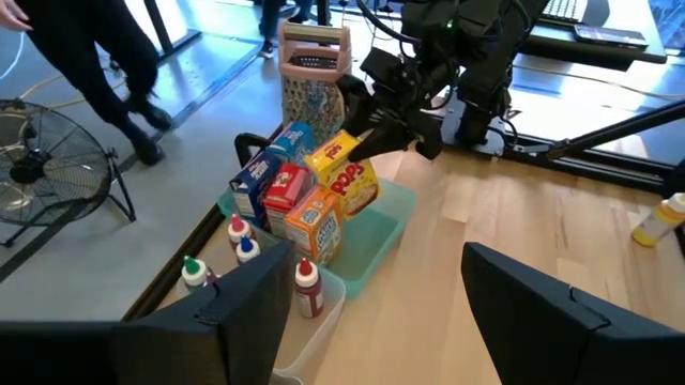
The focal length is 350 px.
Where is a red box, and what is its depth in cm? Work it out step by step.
Location: (291, 185)
Edge pixels: (270, 225), (300, 167)
Size in the image = √((300 − 270)² + (225 − 167)²) = 65 px
True size ≈ 8.9 cm
Distance from the camera = focal length × true size / size in the image = 350 × 8.9 / 65 = 47.9 cm
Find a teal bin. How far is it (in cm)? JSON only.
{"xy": [375, 228], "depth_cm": 57.0}
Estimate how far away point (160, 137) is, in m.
2.08
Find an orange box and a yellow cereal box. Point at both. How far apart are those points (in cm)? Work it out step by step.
Orange box: pixel (315, 217), depth ≈ 42.7 cm
Yellow cereal box: pixel (348, 176), depth ≈ 47.7 cm
Offset across the image ≈ 6.7 cm
Depth offset = 47.7 − 42.7 = 5.0 cm
Distance = √(offset across the image² + depth offset²) = √(6.7² + 5.0²) = 8.4 cm
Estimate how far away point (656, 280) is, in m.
0.51
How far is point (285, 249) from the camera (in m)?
0.10
